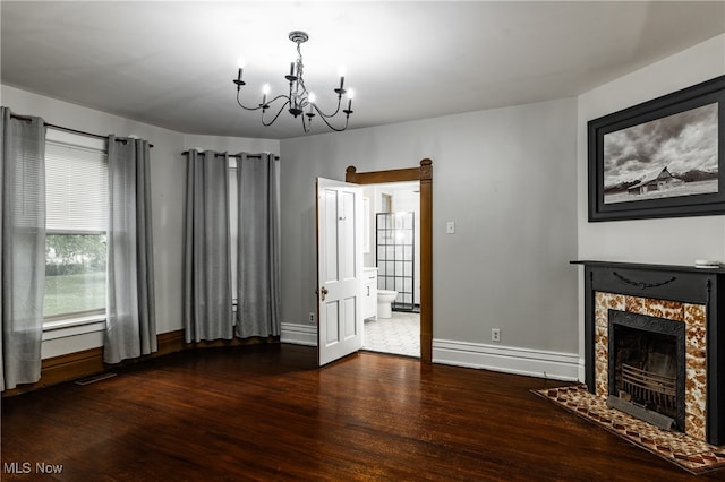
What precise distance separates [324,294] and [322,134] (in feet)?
7.22

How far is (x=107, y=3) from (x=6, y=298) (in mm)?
2710

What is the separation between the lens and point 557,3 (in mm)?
2496

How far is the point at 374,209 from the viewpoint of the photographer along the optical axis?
339 inches

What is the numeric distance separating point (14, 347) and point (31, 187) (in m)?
1.44

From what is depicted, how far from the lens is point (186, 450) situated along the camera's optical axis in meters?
2.79

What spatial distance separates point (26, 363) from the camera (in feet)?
12.3

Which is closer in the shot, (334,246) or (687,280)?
(687,280)

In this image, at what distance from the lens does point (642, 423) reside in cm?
310

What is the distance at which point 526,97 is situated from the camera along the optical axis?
4156mm

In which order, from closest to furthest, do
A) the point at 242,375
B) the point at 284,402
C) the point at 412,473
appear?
the point at 412,473 → the point at 284,402 → the point at 242,375

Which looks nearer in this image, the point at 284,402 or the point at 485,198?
the point at 284,402

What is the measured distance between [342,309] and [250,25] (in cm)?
319

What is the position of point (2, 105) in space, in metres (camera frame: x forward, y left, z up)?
(3.73, 3.19, 1.20)

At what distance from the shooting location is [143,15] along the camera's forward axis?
259cm

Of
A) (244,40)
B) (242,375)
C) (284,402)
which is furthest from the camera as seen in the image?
(242,375)

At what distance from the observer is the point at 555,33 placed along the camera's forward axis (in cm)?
286

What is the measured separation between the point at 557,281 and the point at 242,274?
3.79 metres

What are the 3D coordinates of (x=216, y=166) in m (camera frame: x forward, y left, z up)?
(5.51, 1.91, 0.97)

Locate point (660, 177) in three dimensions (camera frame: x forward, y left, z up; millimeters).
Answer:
(3340, -2375, 509)

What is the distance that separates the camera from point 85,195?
4418 mm

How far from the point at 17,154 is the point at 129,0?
7.42 feet

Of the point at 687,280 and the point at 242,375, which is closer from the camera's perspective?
the point at 687,280
